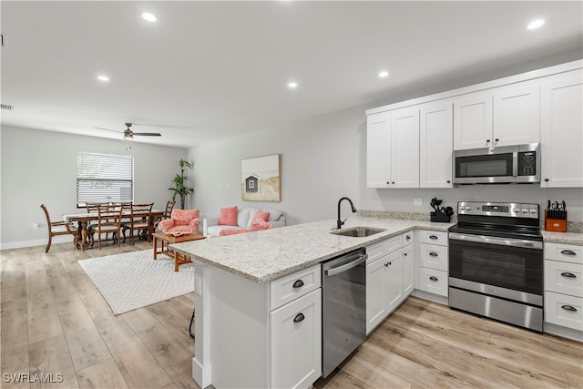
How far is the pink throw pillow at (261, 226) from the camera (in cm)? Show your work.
Opposite edges: (250, 227), (271, 224)
True span: about 38.3 cm
Apparent span = sqrt((271 - 250)^2 + (227 - 224)^2) = 21 px
Focal length: about 260 px
Depth = focal length * true span / apparent span = 260 * 38.3 / 21 = 474.2 cm
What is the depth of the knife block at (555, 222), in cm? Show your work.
Opposite edges: (544, 221), (567, 221)
True span: about 22.0 cm
Apparent span = 567 - 544 = 23 px
Depth = focal length * true span / apparent span = 260 * 22.0 / 23 = 248.7 cm
